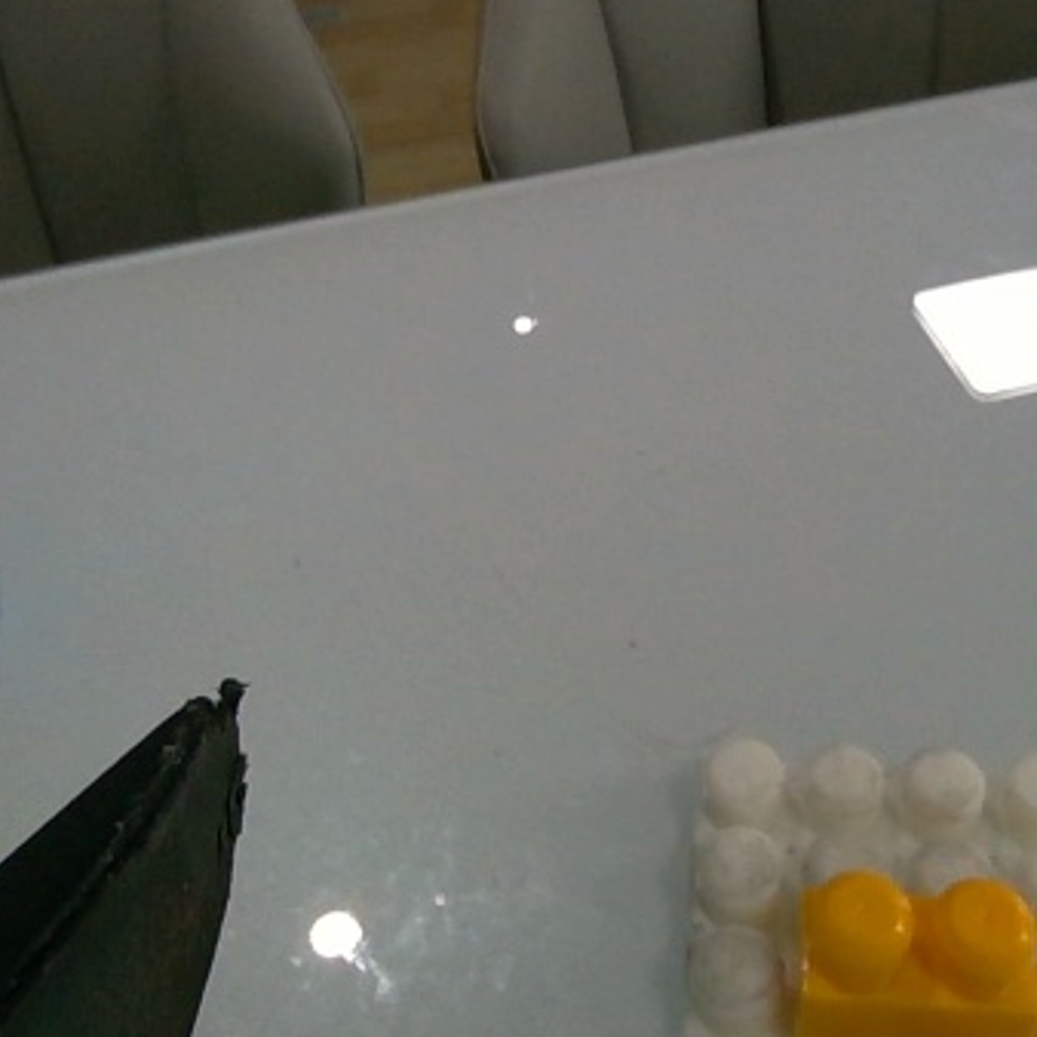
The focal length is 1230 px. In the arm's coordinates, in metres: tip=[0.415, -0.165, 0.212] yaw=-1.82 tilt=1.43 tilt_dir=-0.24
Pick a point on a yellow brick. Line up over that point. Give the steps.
Yellow brick: pixel (921, 967)
Where the gripper would land: below the picture
Error right in the picture ~ 0.074 m
Error up in the picture ~ 0.094 m
Picture right, in the arm's axes = (cos(yaw), sin(yaw)) = (cos(-1.82), sin(-1.82)) = (-0.247, -0.969)
Picture up, in the arm's axes = (-sin(yaw), cos(yaw)) = (0.969, -0.247)
Move = error right * picture right + error up * picture up = 0.074 * (-0.247, -0.969) + 0.094 * (0.969, -0.247) = (0.073, -0.095) m
Goal = tip + move = (0.415, -0.165) + (0.073, -0.095) = (0.488, -0.260) m
Distance to move = sqrt(0.073**2 + (-0.095)**2) = 0.120 m
Lined up already (within 0.02 m)? 0.120 >= 0.02, so no
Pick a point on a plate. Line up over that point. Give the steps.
Plate: pixel (753, 974)
Where the gripper would land: below the picture
Error right in the picture ~ 0.034 m
Error up in the picture ~ 0.108 m
Picture right, in the arm's axes = (cos(yaw), sin(yaw)) = (cos(-1.82), sin(-1.82)) = (-0.247, -0.969)
Picture up, in the arm's axes = (-sin(yaw), cos(yaw)) = (0.969, -0.247)
Move = error right * picture right + error up * picture up = 0.034 * (-0.247, -0.969) + 0.108 * (0.969, -0.247) = (0.096, -0.060) m
Goal = tip + move = (0.415, -0.165) + (0.096, -0.060) = (0.511, -0.225) m
Distance to move = sqrt(0.096**2 + (-0.060)**2) = 0.113 m
Lined up already (within 0.02 m)? 0.113 >= 0.02, so no
